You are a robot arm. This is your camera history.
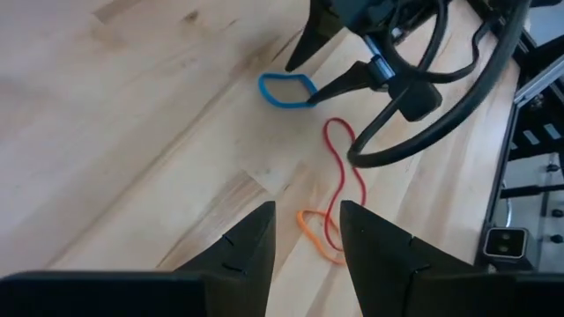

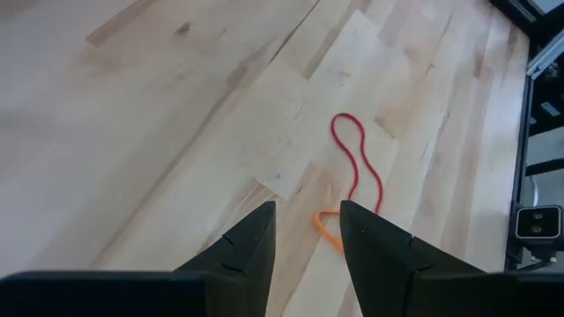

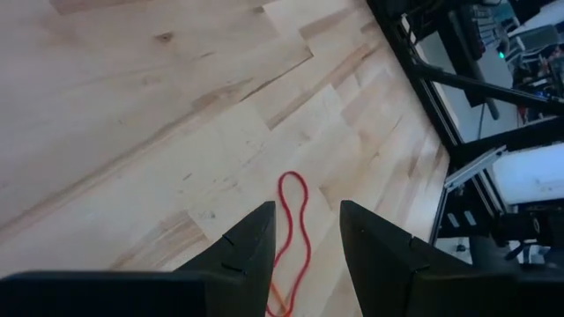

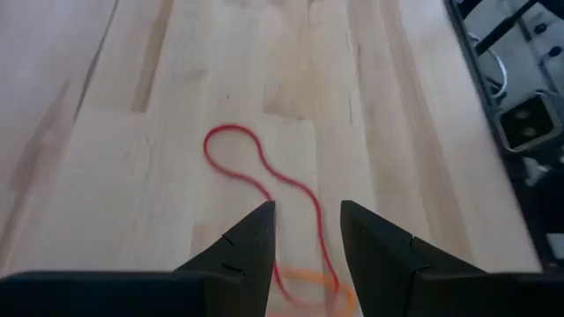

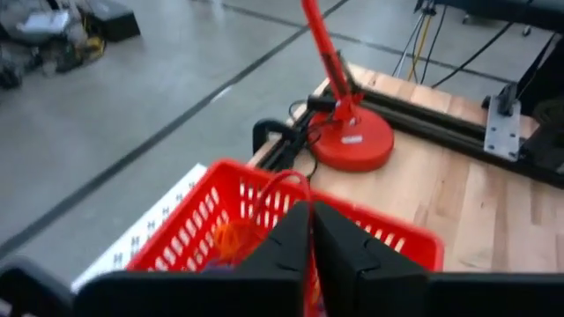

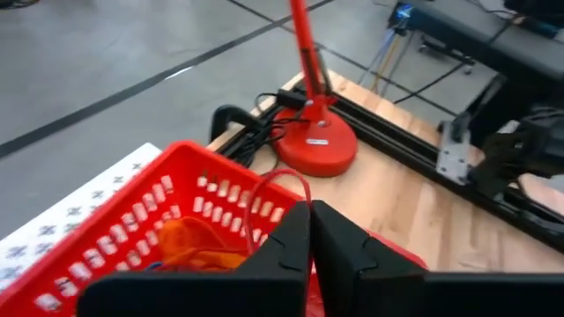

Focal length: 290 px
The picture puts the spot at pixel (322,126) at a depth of 429 mm.
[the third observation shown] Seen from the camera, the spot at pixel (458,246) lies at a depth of 2527 mm.
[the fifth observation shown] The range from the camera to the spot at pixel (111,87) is 2119 mm.
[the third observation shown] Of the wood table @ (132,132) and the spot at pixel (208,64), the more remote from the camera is the spot at pixel (208,64).
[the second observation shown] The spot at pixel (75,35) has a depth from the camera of 233 mm.
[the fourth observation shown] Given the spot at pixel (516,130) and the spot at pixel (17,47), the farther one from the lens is the spot at pixel (516,130).
